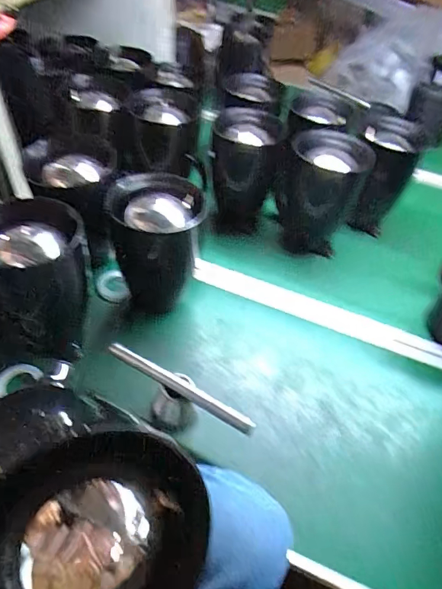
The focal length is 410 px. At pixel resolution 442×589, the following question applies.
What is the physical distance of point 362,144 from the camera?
769 mm

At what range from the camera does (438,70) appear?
1.784 meters

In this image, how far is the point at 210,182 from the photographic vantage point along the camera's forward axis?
0.807m

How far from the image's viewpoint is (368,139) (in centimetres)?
76.3

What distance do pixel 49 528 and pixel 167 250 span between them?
443 millimetres

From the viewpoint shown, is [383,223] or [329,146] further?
[383,223]

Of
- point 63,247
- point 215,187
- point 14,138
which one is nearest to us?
point 63,247

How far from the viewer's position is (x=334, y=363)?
619 mm

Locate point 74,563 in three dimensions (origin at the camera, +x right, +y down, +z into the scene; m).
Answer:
(-0.076, 0.139, 0.212)

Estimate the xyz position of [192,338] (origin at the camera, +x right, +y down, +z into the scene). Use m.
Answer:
(-0.043, 0.066, 0.621)

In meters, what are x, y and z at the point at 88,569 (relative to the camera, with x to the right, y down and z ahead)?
(-0.069, 0.144, 0.214)

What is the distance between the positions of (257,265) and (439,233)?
1.256 ft

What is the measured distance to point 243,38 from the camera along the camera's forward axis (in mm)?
1245

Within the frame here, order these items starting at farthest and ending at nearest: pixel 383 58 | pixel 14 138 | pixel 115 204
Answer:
1. pixel 383 58
2. pixel 14 138
3. pixel 115 204

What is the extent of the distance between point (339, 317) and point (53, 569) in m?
0.555

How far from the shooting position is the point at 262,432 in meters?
0.537

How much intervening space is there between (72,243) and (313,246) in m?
0.502

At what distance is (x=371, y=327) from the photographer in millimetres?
665

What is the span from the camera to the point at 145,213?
0.565m

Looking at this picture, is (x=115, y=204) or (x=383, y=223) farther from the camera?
(x=383, y=223)

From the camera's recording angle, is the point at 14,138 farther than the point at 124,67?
No

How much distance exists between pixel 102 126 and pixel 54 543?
76.6 centimetres

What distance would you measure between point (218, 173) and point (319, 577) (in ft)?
2.119
